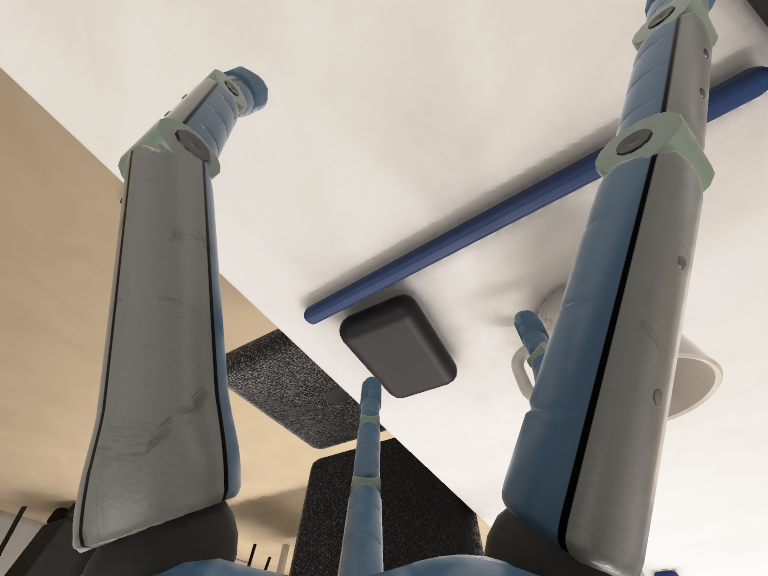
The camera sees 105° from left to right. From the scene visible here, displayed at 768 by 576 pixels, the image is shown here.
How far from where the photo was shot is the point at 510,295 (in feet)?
0.878

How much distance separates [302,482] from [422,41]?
277.6cm

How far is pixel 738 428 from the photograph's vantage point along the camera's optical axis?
1.262ft

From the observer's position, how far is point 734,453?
1.384 feet

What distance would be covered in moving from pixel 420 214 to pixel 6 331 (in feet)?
7.110

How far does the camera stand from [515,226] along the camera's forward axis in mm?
229

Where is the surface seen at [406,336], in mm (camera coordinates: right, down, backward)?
(20, 42, -259)

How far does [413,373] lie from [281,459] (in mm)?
2249

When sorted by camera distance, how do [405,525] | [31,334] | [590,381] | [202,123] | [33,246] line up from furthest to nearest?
[31,334] → [33,246] → [405,525] → [202,123] → [590,381]

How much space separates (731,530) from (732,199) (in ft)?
2.667

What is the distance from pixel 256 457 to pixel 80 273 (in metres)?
1.564

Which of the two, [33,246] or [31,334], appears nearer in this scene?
[33,246]

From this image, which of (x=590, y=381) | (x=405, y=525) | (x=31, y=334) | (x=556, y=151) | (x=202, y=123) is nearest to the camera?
(x=590, y=381)

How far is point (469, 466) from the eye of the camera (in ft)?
1.515

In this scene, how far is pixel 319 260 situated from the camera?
0.822 feet

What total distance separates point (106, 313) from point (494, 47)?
1.748m

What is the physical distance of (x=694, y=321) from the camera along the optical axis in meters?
0.281

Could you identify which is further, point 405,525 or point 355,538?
point 405,525

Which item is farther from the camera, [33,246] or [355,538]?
[33,246]

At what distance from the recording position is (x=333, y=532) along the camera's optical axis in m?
0.680

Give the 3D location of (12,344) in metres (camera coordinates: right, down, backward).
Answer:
(-1.815, 0.276, -1.446)

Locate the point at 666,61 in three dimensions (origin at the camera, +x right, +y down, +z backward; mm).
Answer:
(60, -48, -63)

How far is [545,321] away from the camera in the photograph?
0.859ft
